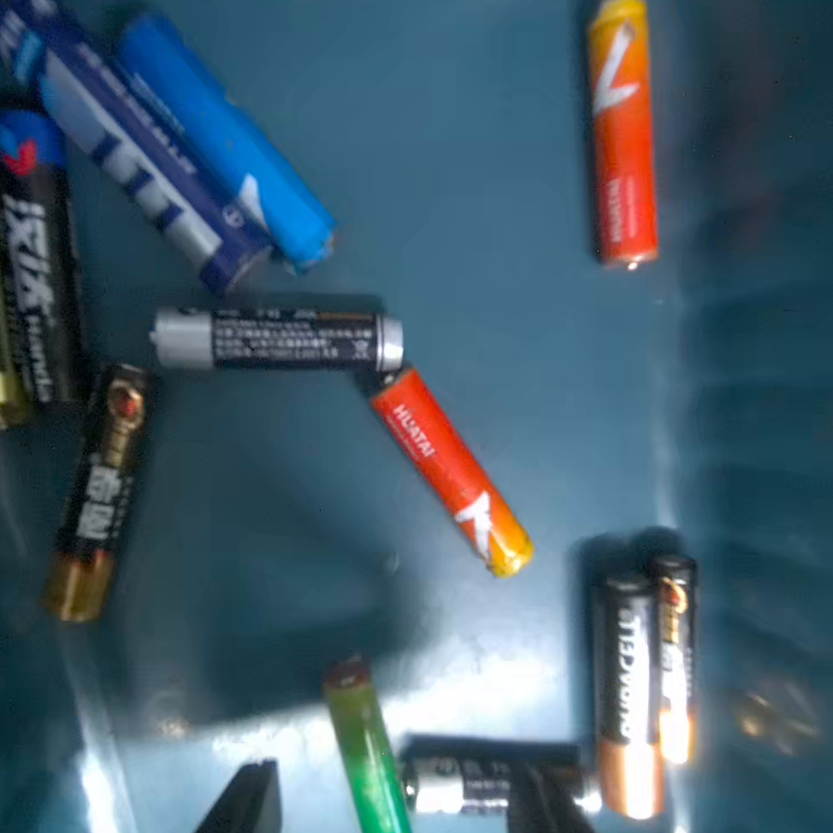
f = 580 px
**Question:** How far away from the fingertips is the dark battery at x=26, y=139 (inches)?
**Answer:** ~4.5 inches

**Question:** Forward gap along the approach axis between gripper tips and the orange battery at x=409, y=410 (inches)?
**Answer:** ~1.5 inches

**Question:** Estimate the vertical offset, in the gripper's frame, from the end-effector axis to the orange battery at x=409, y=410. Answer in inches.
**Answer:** 1.9 inches up

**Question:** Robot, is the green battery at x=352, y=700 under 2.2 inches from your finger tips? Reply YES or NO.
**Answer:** YES

